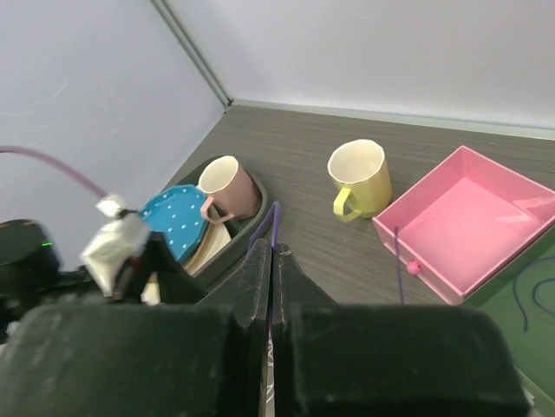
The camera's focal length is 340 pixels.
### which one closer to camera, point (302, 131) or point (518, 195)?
That would be point (518, 195).

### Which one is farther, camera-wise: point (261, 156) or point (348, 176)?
The farther one is point (261, 156).

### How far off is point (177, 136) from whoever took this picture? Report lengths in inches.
I'd estimate 36.5 in.

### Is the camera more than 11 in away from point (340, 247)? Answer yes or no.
Yes

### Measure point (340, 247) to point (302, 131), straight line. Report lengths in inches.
About 12.4 in apart.

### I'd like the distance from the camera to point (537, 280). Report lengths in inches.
Approximately 15.9 in.

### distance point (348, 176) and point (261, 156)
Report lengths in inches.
It comes to 11.4 in.

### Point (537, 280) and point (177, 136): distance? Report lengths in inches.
roughly 32.9 in

